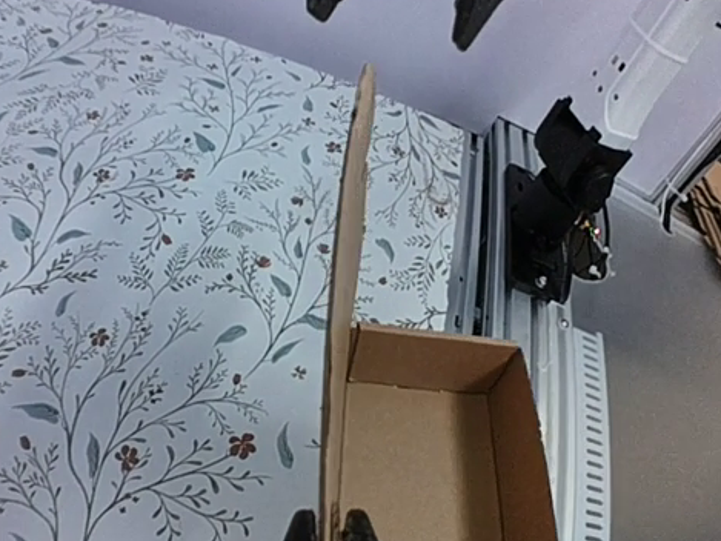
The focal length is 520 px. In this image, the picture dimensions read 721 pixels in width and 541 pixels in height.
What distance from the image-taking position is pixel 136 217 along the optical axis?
1.314ft

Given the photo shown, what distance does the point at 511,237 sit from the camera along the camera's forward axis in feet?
1.72

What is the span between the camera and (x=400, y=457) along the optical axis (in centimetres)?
27.5

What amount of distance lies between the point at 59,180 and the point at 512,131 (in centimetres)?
57.2

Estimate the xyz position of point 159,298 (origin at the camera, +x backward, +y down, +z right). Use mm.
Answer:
(-363, 21, -147)

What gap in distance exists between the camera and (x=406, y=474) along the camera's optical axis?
0.27m

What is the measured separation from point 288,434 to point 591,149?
34.2 cm

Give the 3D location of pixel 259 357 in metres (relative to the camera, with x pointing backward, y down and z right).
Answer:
(-0.362, 0.062, -0.071)

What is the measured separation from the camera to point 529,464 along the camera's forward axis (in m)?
0.25

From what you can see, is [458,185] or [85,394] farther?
[458,185]

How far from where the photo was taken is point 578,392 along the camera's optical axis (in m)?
0.43

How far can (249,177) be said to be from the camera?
470mm

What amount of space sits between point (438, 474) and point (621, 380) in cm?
28.8

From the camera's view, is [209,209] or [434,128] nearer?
[209,209]

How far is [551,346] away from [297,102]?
0.38 metres

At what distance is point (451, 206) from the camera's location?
1.770ft

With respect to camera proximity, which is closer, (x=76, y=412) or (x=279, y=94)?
(x=76, y=412)

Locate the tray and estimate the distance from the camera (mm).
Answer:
(441, 487), 265 mm
